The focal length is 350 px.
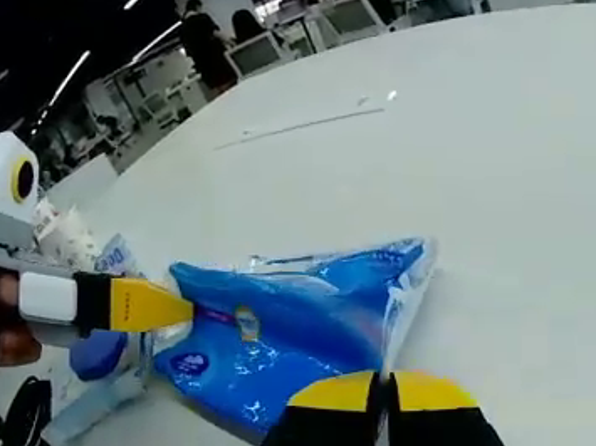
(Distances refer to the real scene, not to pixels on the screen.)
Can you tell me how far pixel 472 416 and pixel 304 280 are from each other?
0.302ft

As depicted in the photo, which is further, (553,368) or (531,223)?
(531,223)

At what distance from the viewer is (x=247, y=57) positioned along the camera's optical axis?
107.59 inches

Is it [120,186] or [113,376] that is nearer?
[113,376]

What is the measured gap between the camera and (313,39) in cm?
349.4

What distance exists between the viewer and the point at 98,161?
201.0 cm

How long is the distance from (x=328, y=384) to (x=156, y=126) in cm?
548.9

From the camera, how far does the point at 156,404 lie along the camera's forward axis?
0.179 m

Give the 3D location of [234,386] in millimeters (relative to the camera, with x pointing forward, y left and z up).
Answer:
(142, 31, -71)

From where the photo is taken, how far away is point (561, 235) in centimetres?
13.8

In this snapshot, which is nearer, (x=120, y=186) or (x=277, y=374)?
(x=277, y=374)

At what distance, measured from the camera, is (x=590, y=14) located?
0.428 m

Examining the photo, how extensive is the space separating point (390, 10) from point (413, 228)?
2.726 m

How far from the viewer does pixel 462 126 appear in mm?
266

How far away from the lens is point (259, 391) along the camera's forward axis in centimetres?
13.5

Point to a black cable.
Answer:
[17,428]

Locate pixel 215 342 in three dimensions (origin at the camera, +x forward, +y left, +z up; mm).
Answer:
(165, 43, -58)

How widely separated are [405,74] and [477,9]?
259.7 centimetres
